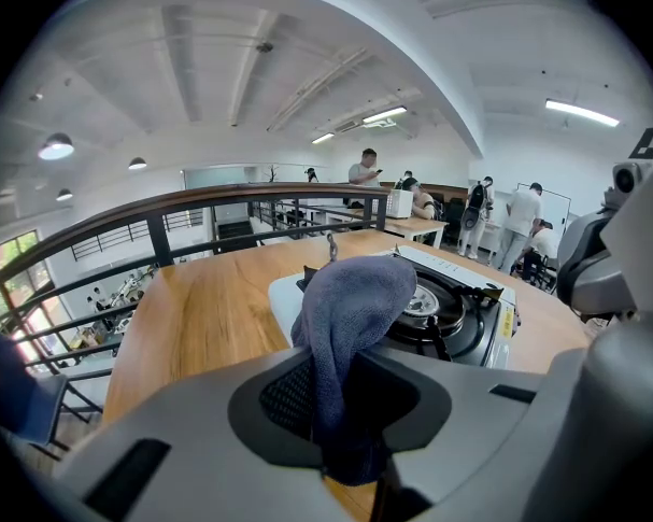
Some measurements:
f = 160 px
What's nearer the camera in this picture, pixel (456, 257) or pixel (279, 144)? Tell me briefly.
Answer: In the depth comparison of pixel (456, 257) and pixel (279, 144), the closer one is pixel (456, 257).
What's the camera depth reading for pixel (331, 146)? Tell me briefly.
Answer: Relative to the camera, pixel (331, 146) sits at a depth of 6.33m.
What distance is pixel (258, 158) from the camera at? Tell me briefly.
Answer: The distance between the lens and pixel (258, 158) is 5.22m.
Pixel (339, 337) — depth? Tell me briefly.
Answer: The distance from the camera to pixel (339, 337) is 0.09m.
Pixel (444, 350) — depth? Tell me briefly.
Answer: Pixel (444, 350) is at a depth of 0.10m.
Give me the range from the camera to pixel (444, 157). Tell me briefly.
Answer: The distance from the camera to pixel (444, 157) is 3.21m.
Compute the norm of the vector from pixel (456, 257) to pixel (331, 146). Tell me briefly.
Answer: Measured point to point, pixel (456, 257) and pixel (331, 146) are 7.64m apart.
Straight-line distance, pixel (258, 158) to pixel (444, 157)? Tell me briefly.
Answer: The Euclidean distance from pixel (258, 158) to pixel (444, 157) measures 5.93m.
